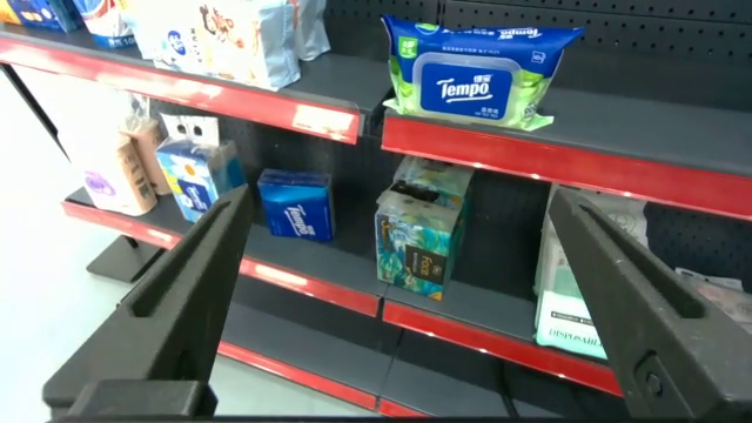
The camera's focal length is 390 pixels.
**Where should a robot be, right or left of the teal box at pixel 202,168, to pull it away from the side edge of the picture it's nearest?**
Right

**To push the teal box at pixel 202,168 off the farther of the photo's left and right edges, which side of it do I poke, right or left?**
Left

